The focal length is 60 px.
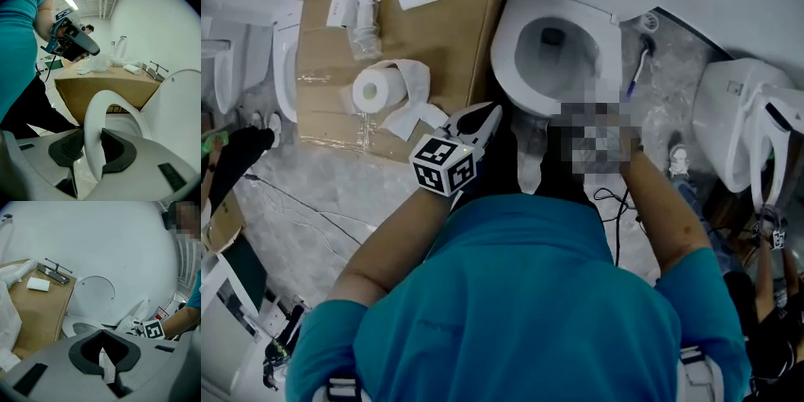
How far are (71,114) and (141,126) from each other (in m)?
0.542

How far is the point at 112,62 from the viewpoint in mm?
440

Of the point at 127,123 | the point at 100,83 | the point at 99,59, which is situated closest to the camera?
the point at 100,83

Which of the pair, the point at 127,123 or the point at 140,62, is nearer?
the point at 127,123

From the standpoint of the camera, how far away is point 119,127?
1.388 feet

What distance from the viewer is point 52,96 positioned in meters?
1.060

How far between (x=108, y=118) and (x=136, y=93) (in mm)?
237

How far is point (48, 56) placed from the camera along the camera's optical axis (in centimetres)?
237.8

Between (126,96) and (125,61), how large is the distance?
1.266 ft

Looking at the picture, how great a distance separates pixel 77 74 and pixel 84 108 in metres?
0.238

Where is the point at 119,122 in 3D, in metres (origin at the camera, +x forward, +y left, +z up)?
(0.430, -0.146, -0.167)

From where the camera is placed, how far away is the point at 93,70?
1.061 feet

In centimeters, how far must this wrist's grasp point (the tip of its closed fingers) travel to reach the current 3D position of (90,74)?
26.3

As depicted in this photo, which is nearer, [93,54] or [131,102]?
[93,54]

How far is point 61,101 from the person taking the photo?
988mm

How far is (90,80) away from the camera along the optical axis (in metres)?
0.254

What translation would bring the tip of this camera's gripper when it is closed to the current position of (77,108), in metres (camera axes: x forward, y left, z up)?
(0.304, 0.147, -0.006)

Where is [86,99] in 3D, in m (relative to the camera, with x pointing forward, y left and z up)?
(0.342, 0.082, 0.008)

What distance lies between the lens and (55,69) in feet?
8.498

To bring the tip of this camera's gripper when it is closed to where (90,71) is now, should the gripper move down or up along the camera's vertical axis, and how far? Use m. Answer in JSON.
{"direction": "up", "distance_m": 0.214}

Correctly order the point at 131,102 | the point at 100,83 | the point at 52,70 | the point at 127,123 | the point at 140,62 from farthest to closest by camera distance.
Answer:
the point at 52,70
the point at 140,62
the point at 127,123
the point at 131,102
the point at 100,83

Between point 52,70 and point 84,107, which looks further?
point 52,70

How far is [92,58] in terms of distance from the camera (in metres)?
0.304

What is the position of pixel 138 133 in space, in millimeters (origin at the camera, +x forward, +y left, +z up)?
(354, -265, -226)

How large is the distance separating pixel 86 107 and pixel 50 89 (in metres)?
1.561

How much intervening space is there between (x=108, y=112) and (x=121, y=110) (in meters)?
0.097

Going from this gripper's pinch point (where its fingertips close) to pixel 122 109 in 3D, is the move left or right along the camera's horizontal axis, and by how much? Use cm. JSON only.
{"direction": "right", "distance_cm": 18.1}
